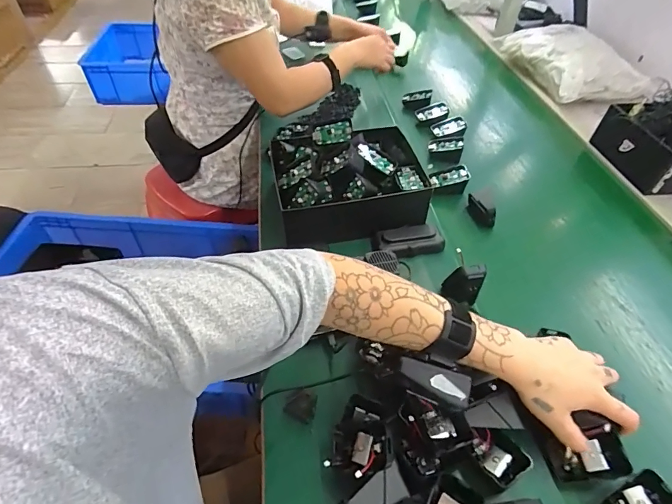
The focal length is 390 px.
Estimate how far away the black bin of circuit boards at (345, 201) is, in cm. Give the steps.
Edges: (275, 189), (433, 189)
Physical size ≈ 25.8 cm
Apparent size = 433 − 275 = 158 px
Distance = focal length × physical size ÷ apparent size = 390 × 25.8 ÷ 158 = 63.7 cm
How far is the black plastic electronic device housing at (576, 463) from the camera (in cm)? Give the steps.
Edges: (546, 460), (625, 453)
Physical size ≈ 8.3 cm
Apparent size = √((625 − 546)² + (460 − 453)²) = 79 px
Distance = focal length × physical size ÷ apparent size = 390 × 8.3 ÷ 79 = 41.0 cm
